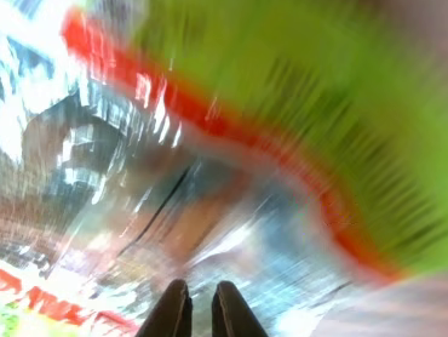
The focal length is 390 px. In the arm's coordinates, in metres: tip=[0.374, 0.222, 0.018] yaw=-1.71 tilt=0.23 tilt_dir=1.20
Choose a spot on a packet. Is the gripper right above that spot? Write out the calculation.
Packet: pixel (177, 123)
Going straight down, the gripper lands at: (216, 251)
Gap right in the image ≈ -0.011 m
Gap up in the image ≈ 0.038 m
Image right, in the arm's axes = (cos(yaw), sin(yaw)) = (cos(-1.71), sin(-1.71)) = (-0.139, -0.990)
Image up, in the arm's axes = (-sin(yaw), cos(yaw)) = (0.990, -0.139)
Move = gap right · image right + gap up · image up = -0.011 · (-0.139, -0.990) + 0.038 · (0.990, -0.139) = (0.039, 0.006) m
Goal = tip + move = (0.374, 0.222) + (0.039, 0.006) = (0.413, 0.228) m
Distance to move = √(0.039² + 0.006²) = 0.039 m
Lined up (within 0.02 m)? 0.039 ≥ 0.02, so no
